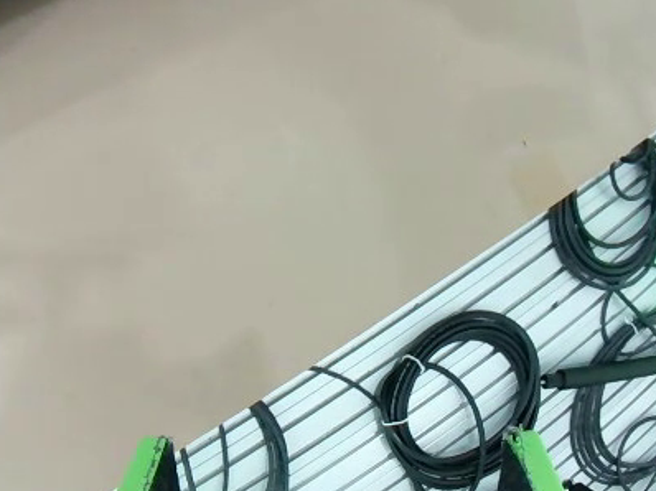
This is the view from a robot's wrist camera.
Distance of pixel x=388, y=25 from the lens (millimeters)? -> 382 mm
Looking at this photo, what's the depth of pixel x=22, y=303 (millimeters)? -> 333 mm
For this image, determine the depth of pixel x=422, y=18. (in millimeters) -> 388 mm
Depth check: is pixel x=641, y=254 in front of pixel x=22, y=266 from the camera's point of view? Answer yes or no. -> no
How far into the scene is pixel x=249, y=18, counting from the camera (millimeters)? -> 357 mm
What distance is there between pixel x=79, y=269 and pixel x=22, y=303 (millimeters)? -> 44 mm
